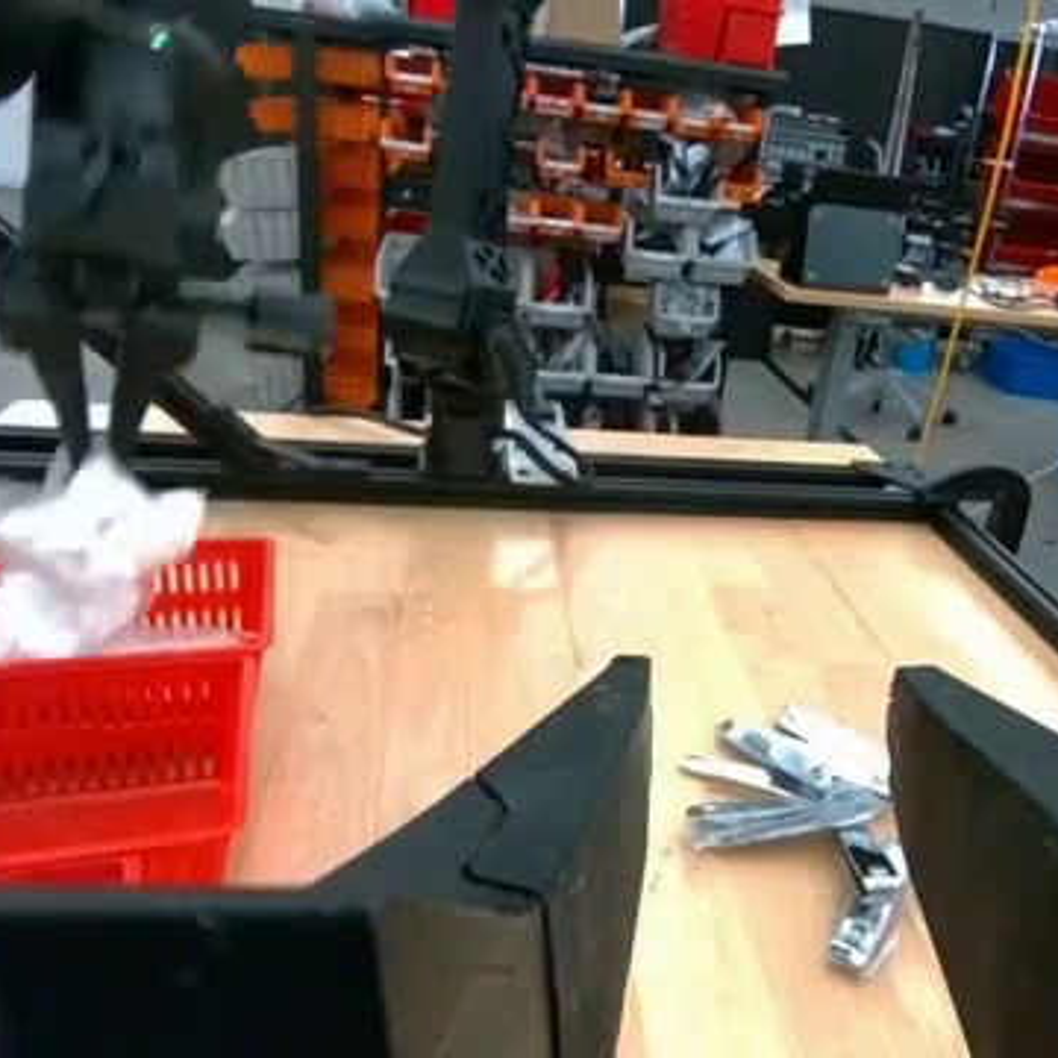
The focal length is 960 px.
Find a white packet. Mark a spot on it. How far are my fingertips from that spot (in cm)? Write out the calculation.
Where the fingertips would meet: pixel (765, 697), depth ≈ 10.9 cm
White packet: pixel (83, 533), depth ≈ 39.1 cm
Forward = object depth − fingertip depth = 39.1 − 10.9 = 28.2 cm
Right of the fingertips ≈ -25.3 cm
Down from the fingertips ≈ -1.9 cm
Total distance = √(forward² + right² + down²) = √(28.2² + (-25.3)² + (-1.9)²) = 37.9 cm
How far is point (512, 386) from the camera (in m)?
0.669
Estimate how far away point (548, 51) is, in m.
2.020
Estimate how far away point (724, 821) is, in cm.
40.3
